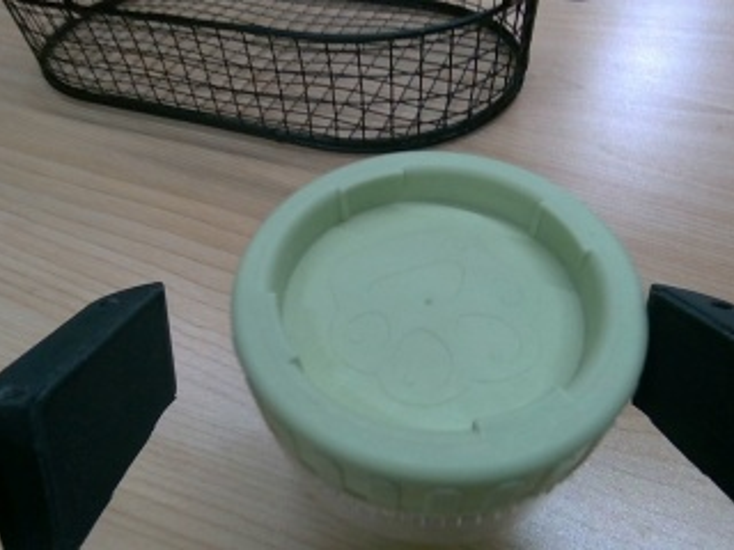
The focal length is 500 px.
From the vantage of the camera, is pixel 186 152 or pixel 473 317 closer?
pixel 473 317

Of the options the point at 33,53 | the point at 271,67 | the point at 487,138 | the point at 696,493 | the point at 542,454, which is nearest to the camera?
the point at 542,454

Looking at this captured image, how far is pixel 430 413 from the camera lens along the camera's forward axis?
90 mm

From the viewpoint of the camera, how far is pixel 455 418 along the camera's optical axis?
0.089m

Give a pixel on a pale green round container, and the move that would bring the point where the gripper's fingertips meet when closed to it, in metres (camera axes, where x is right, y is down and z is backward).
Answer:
(439, 344), offset (0.008, 0.007, 0.014)

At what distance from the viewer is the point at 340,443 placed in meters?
0.079

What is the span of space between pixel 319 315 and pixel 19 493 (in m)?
0.059

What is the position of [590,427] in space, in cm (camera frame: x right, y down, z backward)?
(3.5, 2.4, -7.8)

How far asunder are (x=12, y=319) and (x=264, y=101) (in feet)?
0.526

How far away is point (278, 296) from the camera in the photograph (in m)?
0.105

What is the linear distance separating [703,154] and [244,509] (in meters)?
0.243

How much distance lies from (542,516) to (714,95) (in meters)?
0.241

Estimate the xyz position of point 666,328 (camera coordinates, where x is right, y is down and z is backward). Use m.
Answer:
(0.050, 0.009, -0.083)

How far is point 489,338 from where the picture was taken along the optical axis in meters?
0.099

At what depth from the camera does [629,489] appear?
0.460 feet

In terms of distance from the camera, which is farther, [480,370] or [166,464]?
[166,464]

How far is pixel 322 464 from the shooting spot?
8.3 cm

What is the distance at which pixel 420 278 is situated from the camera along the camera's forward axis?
10.9cm
